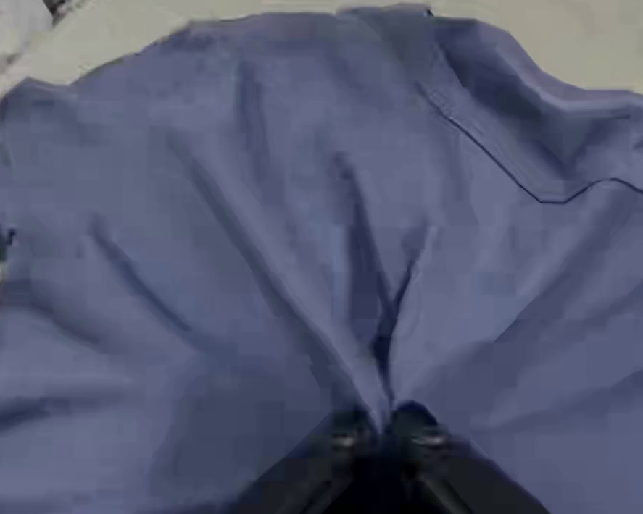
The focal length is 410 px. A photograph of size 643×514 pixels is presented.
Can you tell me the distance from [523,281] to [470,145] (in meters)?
0.08

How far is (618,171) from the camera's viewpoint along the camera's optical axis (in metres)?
0.17

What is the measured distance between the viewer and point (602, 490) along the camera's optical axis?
12.2cm

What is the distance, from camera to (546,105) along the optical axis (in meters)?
0.19

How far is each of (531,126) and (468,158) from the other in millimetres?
43

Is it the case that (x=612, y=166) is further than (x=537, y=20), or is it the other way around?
(x=537, y=20)

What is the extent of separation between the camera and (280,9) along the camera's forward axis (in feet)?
0.95

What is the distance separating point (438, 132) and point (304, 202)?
78 mm

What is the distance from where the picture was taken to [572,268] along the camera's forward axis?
0.537 ft

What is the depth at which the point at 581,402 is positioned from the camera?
14.2cm

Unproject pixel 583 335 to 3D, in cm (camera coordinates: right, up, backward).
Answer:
(11.2, -3.6, -15.3)

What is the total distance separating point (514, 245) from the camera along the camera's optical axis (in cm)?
17.2

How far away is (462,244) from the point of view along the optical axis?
0.18m

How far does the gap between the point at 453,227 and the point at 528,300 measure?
0.156 ft

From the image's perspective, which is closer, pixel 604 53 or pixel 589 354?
pixel 589 354

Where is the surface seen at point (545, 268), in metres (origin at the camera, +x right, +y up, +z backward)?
(0.099, -0.007, -0.166)

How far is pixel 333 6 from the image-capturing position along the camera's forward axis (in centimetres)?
27.9

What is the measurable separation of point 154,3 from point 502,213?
402 mm

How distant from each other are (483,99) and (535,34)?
89 mm

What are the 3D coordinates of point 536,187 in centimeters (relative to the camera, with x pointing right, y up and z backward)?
(10.5, 3.4, -18.3)
